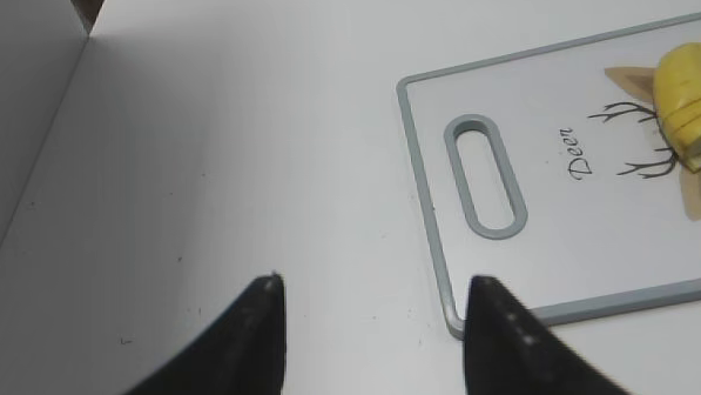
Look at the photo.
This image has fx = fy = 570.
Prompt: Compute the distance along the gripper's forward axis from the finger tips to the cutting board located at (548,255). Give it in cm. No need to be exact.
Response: About 21 centimeters along the axis.

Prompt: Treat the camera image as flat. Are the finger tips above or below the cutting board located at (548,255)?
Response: In the camera image, the finger tips are below the cutting board located at (548,255).

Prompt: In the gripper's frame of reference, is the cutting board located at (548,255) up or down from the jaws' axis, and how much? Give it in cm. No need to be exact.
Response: You'd move 10 centimeters down.

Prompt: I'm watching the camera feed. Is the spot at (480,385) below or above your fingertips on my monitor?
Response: The spot at (480,385) appears below the fingertips in the camera image.

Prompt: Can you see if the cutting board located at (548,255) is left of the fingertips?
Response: No.

